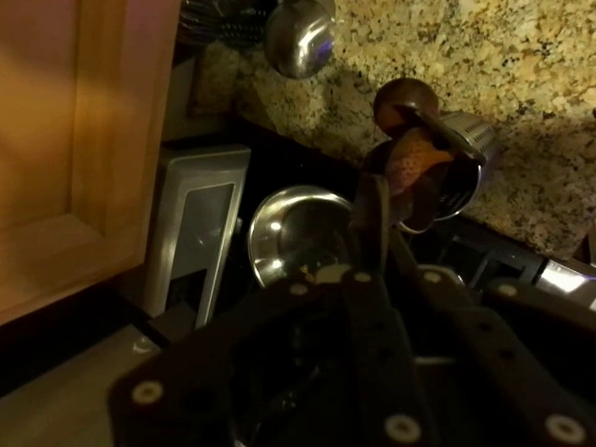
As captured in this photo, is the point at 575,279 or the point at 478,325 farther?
the point at 575,279

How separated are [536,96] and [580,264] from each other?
0.814ft

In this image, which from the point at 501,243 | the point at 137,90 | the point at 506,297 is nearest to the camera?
the point at 506,297

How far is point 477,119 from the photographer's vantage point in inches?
25.85

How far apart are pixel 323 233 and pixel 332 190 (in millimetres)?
86

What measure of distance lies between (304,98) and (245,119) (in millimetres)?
145

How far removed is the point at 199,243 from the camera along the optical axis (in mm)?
774

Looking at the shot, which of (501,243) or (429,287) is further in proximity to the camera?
(501,243)

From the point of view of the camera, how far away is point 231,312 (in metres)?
0.111

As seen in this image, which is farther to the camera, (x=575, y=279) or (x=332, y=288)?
(x=575, y=279)

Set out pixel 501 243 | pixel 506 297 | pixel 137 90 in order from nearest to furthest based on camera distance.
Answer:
pixel 506 297, pixel 137 90, pixel 501 243

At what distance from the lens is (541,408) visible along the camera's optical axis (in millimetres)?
73

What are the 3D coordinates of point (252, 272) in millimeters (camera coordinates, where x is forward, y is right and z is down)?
(901, -89, 97)

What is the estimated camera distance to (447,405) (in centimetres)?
8.5

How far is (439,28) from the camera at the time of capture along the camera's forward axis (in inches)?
26.90

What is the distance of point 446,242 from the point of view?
2.450 ft

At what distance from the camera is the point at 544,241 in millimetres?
681

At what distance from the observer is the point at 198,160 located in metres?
0.681

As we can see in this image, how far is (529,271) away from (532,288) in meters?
0.628

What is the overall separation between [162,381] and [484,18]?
2.317ft

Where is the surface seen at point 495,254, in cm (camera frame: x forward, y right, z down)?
(70.5, 30.4, 4.8)

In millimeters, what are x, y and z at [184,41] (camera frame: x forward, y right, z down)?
(655, -163, -263)

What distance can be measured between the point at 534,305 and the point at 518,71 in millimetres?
627
